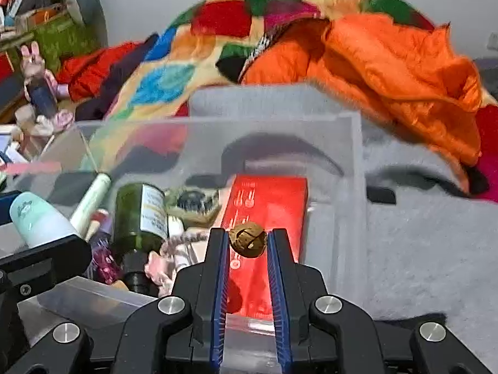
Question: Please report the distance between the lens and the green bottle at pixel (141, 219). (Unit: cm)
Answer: 22.0 centimeters

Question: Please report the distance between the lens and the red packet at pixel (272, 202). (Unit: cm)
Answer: 23.5 centimeters

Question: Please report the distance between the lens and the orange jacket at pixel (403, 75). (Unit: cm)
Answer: 40.9 centimeters

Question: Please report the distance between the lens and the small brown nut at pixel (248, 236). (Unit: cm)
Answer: 11.8 centimeters

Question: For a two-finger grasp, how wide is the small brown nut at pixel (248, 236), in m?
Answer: 0.013 meters

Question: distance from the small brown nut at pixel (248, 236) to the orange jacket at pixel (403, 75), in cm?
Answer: 38.5 centimeters

